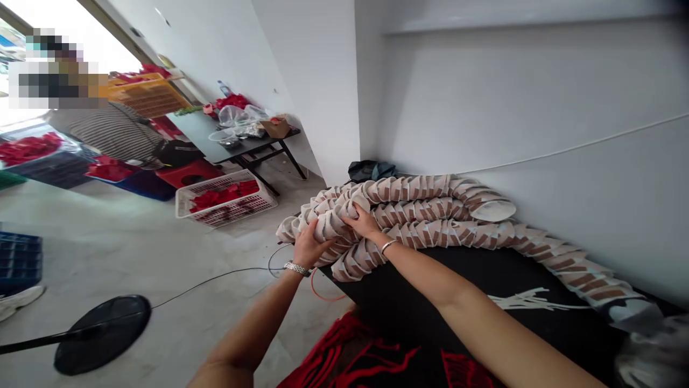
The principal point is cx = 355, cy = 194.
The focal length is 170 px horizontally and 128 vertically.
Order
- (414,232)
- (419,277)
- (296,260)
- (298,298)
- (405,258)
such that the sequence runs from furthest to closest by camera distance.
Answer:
(298,298) > (414,232) > (296,260) > (405,258) > (419,277)

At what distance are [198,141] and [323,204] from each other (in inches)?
49.25

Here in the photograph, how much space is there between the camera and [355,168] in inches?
32.16

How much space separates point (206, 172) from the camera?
1615mm

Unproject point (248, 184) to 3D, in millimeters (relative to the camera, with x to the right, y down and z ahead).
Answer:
(-1022, -121, 1616)

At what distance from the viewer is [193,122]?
4.281ft

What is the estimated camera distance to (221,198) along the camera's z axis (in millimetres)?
1516

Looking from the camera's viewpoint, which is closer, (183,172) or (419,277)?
(419,277)

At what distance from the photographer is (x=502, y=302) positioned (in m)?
0.500

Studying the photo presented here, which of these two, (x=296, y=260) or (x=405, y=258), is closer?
(x=405, y=258)

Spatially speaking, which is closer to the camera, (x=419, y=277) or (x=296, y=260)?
(x=419, y=277)

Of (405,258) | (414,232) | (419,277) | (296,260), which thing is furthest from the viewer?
(414,232)

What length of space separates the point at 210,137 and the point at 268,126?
41.2 cm

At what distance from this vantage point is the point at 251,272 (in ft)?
4.265

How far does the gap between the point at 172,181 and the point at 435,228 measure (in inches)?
81.04

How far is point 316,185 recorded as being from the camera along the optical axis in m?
1.658

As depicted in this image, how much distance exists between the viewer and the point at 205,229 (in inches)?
59.06

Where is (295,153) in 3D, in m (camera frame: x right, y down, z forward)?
(-0.579, -0.519, 1.622)

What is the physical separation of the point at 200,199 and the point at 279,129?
1.168 meters

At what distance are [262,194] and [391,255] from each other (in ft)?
4.406

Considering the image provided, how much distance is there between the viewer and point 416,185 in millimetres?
600

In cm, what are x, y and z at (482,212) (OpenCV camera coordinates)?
(44.7, 8.5, 60.1)

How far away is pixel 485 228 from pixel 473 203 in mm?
114
